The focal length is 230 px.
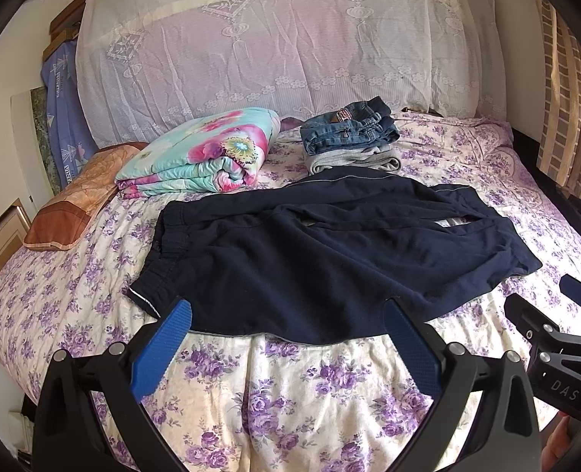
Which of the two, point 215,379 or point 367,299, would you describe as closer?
point 215,379

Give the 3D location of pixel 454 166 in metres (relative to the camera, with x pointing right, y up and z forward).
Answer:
(0.518, 0.217, 0.585)

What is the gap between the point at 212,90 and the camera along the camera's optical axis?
72.5 cm

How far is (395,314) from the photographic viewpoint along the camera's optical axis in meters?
0.10

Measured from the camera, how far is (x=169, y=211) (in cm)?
39.6

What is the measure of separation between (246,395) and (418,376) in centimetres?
19.3

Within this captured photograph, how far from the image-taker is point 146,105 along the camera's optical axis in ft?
2.37

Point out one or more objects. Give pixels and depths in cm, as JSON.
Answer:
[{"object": "navy pants", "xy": [327, 251], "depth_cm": 31.8}]

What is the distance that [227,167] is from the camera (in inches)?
19.95

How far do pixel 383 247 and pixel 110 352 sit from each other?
0.36m

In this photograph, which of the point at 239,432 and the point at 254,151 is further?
the point at 254,151

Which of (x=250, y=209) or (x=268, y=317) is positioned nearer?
(x=268, y=317)

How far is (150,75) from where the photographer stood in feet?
2.08

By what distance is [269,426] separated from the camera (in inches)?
6.63

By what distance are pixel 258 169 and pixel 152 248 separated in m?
0.30

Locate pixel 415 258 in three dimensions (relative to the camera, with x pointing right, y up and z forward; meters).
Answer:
(0.193, -0.035, 0.324)

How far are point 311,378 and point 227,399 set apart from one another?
9.1 cm

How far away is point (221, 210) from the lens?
407mm
